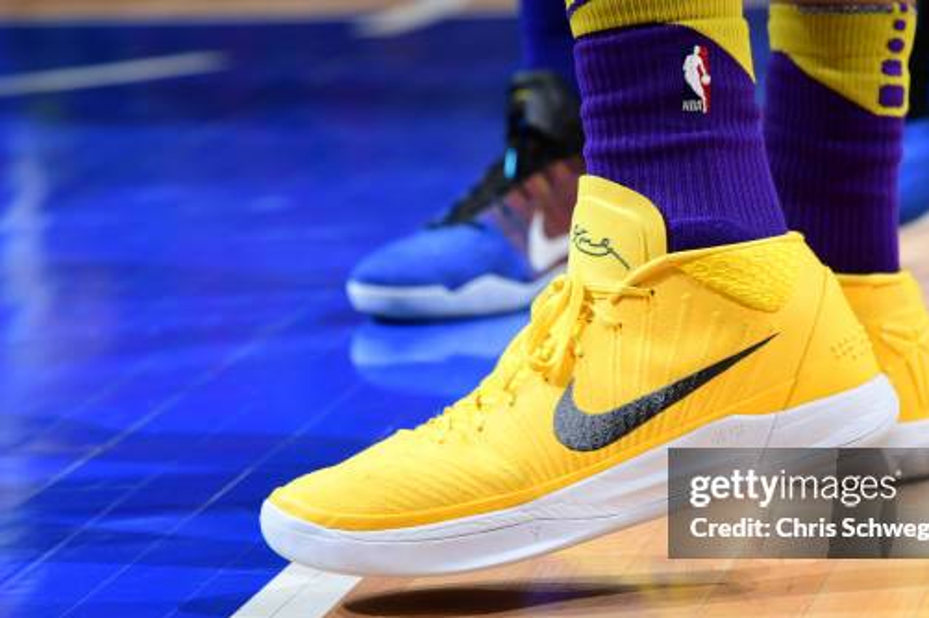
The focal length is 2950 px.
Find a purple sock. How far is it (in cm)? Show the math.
Location: (678, 132)
Opposite edges: (606, 30), (755, 237)
Size in pixels = √((755 - 606)² + (237 - 30)²) = 255 px
Physical size ≈ 11.9 cm
Distance = focal length × physical size / size in pixels = 2950 × 11.9 / 255 = 137.7 cm
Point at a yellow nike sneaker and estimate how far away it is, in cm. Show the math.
Location: (600, 404)
Opposite edges: (284, 554), (839, 287)
Size in pixels = √((839 - 284)² + (554 - 287)²) = 616 px
Physical size ≈ 28.7 cm
Distance = focal length × physical size / size in pixels = 2950 × 28.7 / 616 = 137.4 cm
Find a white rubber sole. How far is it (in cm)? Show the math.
Location: (582, 498)
Opposite edges: (282, 554), (898, 409)
Size in pixels = √((898 - 282)² + (554 - 409)²) = 633 px
Physical size ≈ 29.5 cm
Distance = focal length × physical size / size in pixels = 2950 × 29.5 / 633 = 137.5 cm
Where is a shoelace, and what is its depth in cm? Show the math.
Location: (541, 346)
Opposite edges: (437, 439), (630, 284)
Size in pixels = √((630 - 437)² + (439 - 284)²) = 248 px
Physical size ≈ 11.7 cm
Distance = focal length × physical size / size in pixels = 2950 × 11.7 / 248 = 139.2 cm
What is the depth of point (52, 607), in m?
1.385
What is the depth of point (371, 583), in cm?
140.8
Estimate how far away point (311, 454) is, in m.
1.635
